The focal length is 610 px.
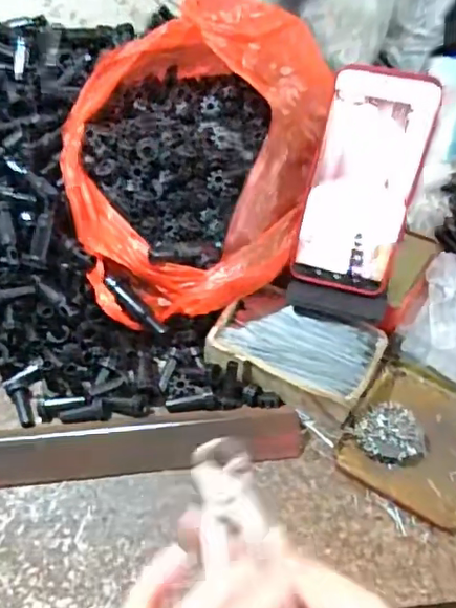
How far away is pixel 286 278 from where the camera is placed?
0.516m

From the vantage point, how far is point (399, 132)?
475 millimetres

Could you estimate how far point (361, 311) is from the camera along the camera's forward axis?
513 millimetres

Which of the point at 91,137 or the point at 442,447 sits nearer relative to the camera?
the point at 442,447

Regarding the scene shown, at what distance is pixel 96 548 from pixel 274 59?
407 millimetres

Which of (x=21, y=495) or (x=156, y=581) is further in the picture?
(x=21, y=495)

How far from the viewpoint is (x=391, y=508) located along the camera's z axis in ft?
1.473

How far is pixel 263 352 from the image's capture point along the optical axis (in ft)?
1.639

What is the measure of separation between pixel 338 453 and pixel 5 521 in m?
0.253

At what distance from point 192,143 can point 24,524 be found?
1.112 ft

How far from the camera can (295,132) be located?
51.4 centimetres

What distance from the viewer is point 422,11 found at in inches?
26.95

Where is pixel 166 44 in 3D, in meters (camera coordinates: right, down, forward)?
(-0.054, -0.222, 0.542)

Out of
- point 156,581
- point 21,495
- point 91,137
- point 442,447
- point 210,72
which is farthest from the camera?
point 210,72

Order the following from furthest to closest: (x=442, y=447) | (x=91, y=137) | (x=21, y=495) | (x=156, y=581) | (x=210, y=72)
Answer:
(x=210, y=72) > (x=91, y=137) > (x=442, y=447) > (x=21, y=495) > (x=156, y=581)

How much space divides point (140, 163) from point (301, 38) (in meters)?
0.168

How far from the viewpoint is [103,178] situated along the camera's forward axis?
1.744 ft

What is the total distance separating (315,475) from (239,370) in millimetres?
99

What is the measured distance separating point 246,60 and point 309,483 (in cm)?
34.1

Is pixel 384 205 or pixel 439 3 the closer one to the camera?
pixel 384 205

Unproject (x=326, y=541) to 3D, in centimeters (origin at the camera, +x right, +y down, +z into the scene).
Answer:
(6.9, 16.7, 42.7)

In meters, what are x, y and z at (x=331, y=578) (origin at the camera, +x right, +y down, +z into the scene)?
(0.047, 0.125, 0.277)

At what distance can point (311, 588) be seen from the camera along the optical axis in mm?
269
